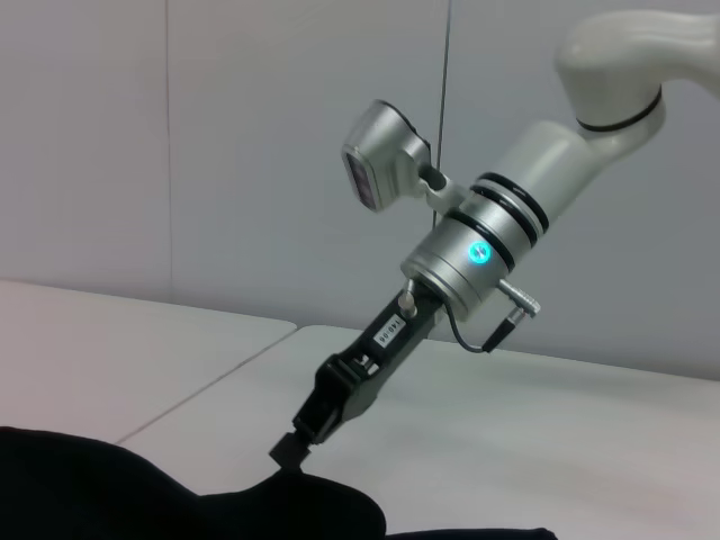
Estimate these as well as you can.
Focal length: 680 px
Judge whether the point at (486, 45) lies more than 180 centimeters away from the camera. no
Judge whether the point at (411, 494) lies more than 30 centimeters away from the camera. yes
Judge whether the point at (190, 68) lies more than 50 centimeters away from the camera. yes
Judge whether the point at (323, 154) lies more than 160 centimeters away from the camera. no
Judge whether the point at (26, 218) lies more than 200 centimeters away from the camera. no
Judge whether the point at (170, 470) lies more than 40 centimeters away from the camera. yes
